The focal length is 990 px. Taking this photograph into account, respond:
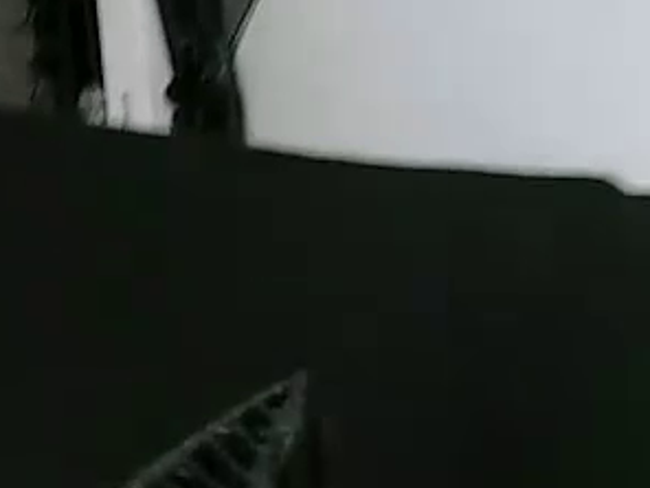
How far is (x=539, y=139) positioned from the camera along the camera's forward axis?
1.256 feet

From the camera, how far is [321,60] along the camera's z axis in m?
0.55

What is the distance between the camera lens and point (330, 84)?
0.54 m

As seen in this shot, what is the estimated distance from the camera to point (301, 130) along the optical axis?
1.853 feet

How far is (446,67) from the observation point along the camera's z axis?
1.460ft
